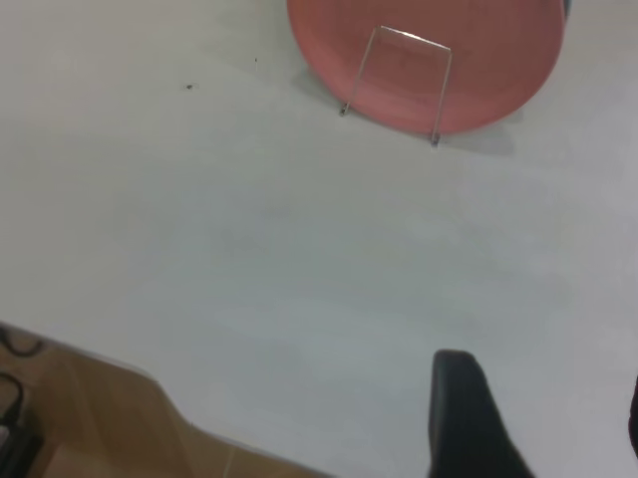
What's the z-distance of pixel (65,17) from the camera (centimeters)? Leave out the unit.
56.0
Would you say pixel (129,349) or pixel (298,147) is farther from the camera?
pixel (298,147)
What is the depth value of pixel (250,43) (centimeters)? Leave out the unit.
56.3
